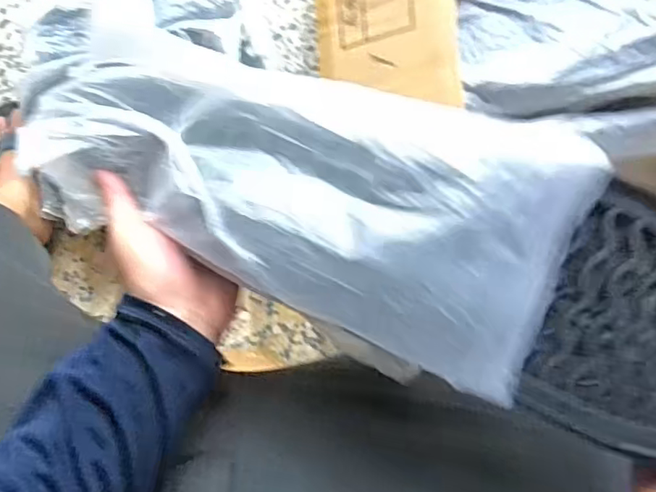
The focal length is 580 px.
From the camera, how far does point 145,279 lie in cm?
32.7

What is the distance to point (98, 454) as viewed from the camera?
0.29 metres

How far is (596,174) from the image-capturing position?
0.28m

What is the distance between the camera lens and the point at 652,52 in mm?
706

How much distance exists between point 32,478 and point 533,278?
26.2 cm

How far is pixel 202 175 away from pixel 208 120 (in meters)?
0.04

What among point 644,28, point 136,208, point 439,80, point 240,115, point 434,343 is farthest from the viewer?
point 644,28

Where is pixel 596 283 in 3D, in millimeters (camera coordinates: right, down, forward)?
(116, 15, 299)

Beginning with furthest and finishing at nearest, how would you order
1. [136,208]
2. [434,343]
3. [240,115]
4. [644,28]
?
[644,28]
[136,208]
[240,115]
[434,343]

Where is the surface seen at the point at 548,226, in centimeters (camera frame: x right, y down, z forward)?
(9.2, -1.0, 28.2)

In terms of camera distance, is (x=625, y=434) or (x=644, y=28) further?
(x=644, y=28)

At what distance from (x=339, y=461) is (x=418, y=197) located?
19.6cm

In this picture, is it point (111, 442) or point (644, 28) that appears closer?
point (111, 442)

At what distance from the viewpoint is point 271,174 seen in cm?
31.1

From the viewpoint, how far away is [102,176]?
35.6 centimetres

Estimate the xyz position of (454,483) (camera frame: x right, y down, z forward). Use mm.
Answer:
(70, 143, 389)

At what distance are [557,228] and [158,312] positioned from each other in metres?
0.21

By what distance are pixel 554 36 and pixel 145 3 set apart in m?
0.50

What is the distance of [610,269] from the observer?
11.73 inches

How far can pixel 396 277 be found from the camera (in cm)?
28.6

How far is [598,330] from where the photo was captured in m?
0.30

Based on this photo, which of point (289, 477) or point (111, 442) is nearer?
point (111, 442)

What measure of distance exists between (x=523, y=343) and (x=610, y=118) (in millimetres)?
523
